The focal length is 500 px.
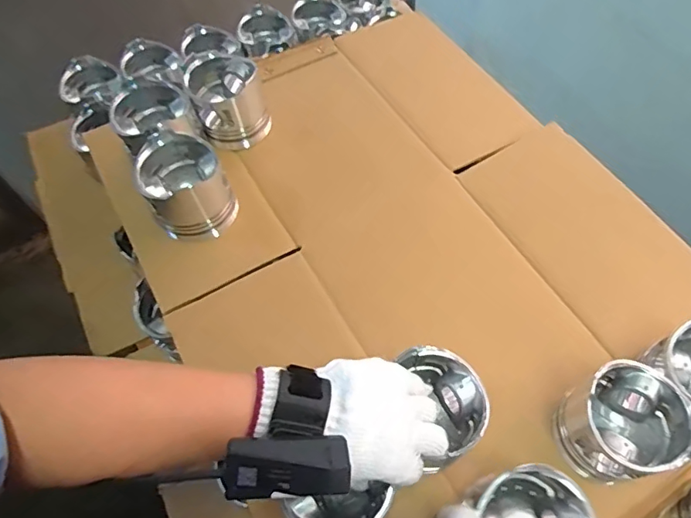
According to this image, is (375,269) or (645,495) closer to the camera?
(645,495)

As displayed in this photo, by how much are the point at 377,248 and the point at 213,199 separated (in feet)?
0.665

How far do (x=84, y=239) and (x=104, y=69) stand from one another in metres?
0.257

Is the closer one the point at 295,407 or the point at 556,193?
the point at 295,407

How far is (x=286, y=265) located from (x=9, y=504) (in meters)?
0.335

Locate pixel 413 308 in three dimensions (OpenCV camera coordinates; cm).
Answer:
(8.8, 6.4, 62.4)

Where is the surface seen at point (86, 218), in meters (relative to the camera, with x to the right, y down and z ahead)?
(-0.401, -0.062, 0.810)

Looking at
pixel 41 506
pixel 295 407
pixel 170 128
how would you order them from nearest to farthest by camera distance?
pixel 295 407 < pixel 41 506 < pixel 170 128

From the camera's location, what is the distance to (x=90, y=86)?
0.797 m

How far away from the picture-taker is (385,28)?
2.600 feet

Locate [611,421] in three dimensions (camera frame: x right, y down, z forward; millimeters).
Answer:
(245, 150, 434)

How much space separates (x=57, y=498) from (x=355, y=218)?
0.421 meters

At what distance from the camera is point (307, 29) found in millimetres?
836

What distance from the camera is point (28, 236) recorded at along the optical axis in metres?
1.685

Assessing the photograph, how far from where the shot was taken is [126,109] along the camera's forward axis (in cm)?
62.1

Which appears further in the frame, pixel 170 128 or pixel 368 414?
pixel 170 128

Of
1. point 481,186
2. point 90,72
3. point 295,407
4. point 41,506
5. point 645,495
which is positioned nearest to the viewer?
point 295,407

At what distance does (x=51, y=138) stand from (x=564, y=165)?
74.6cm

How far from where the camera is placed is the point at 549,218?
602 millimetres

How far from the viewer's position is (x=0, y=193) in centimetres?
153.6

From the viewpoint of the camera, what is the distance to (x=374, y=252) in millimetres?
625

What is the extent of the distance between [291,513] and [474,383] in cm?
17.4

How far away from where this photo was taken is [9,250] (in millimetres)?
1674
